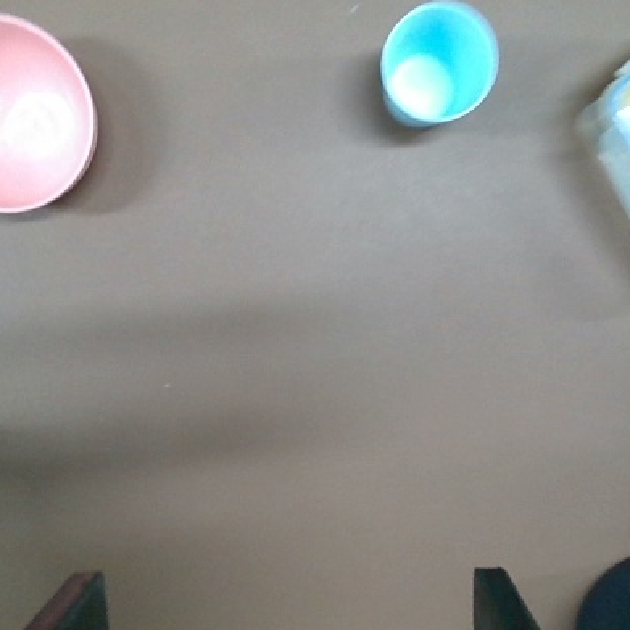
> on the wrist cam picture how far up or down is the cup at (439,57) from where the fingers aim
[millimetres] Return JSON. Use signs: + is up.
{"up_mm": 249}
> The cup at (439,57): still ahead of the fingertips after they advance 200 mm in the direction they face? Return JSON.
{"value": true}
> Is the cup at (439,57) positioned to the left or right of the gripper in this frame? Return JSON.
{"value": "right"}
